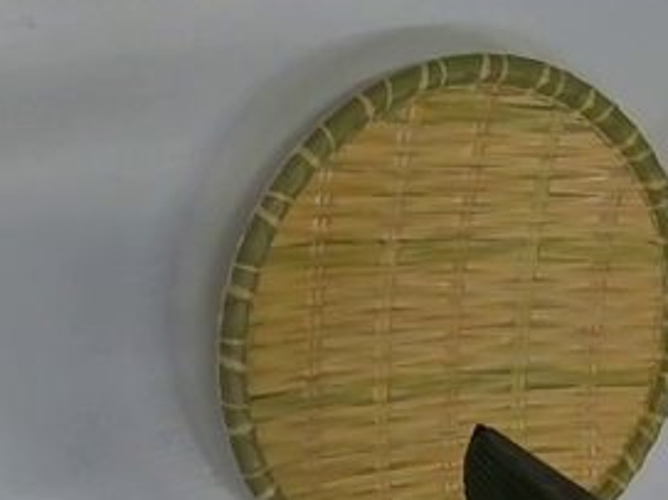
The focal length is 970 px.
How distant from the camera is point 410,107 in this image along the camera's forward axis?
300 millimetres

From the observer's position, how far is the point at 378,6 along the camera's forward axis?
309mm

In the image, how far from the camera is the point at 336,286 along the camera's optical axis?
0.301 m

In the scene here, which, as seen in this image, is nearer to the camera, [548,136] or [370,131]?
[370,131]

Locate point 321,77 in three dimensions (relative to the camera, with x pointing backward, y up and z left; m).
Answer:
(-0.303, 0.052, 0.004)

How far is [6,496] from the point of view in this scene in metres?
0.272

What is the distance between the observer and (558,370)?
344 mm

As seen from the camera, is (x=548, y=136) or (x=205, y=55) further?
(x=548, y=136)

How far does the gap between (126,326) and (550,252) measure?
146 millimetres

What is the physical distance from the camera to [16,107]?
262 mm

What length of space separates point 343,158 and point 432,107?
33 millimetres

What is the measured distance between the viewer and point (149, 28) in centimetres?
27.7

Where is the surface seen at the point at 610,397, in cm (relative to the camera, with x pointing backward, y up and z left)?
(-35.2, -5.3, -9.7)

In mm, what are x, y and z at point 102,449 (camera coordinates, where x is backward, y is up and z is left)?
(-284, -60, 70)

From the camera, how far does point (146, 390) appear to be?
0.946ft

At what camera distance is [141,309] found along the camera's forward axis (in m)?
0.285

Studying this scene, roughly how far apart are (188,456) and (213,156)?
9.3 cm

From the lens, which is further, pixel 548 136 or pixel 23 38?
pixel 548 136

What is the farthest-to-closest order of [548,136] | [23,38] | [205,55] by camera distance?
[548,136], [205,55], [23,38]

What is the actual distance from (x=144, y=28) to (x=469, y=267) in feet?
0.424

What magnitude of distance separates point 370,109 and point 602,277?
4.34 inches

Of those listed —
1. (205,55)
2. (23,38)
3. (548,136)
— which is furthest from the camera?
(548,136)

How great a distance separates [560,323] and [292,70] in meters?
0.129
